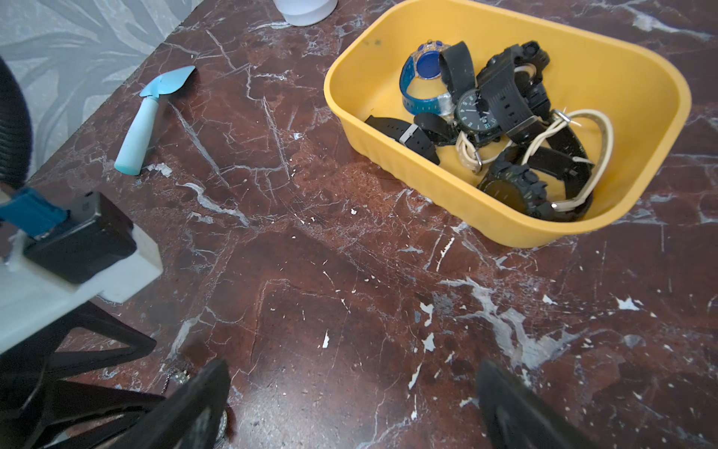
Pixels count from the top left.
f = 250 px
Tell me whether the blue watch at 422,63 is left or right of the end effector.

Right, no doubt.

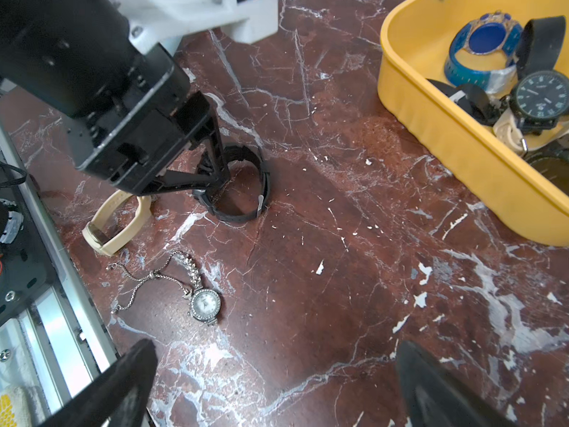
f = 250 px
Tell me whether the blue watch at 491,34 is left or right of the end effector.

Right, no doubt.

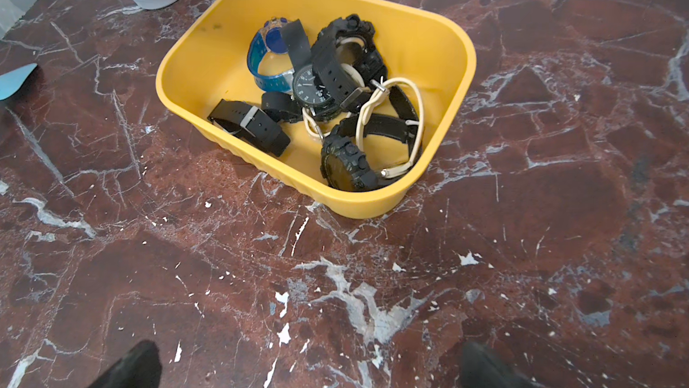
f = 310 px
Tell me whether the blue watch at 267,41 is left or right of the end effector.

Left, no doubt.

